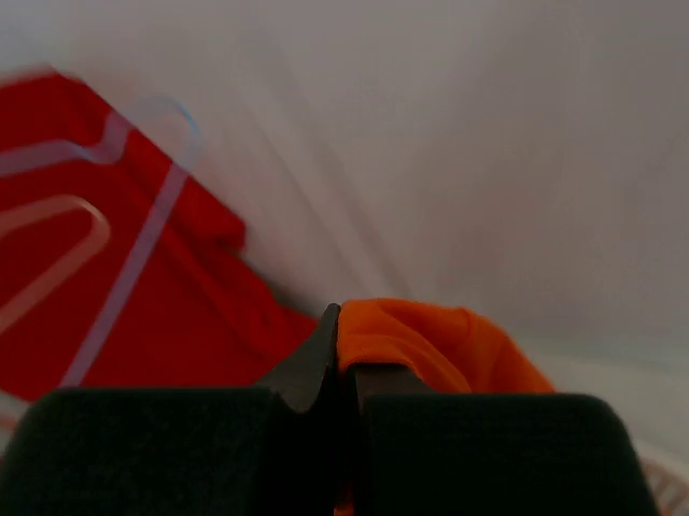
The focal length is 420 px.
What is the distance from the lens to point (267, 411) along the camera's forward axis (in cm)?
3.5

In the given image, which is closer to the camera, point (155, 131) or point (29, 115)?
point (29, 115)

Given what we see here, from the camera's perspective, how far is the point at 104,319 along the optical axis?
0.43 metres

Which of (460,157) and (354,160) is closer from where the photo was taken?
(460,157)

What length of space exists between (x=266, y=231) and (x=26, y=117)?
0.786ft

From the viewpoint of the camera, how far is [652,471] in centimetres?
35.5

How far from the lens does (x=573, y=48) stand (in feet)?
0.77

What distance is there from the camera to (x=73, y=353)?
41.2 centimetres

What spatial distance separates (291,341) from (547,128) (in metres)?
0.42

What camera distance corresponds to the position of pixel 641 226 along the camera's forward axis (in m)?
0.31

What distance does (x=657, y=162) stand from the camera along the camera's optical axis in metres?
0.27

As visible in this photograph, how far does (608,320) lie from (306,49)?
0.37m

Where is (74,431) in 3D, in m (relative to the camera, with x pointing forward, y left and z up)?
(0.032, 0.021, -0.013)

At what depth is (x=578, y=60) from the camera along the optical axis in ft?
0.79

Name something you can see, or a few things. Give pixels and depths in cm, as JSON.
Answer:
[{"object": "orange t-shirt", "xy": [441, 333], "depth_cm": 11.8}]

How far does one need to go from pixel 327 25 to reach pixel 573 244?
0.26 meters

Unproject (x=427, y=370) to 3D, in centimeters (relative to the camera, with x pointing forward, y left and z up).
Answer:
(9.8, -1.8, -2.5)

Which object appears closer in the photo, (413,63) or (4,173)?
(413,63)
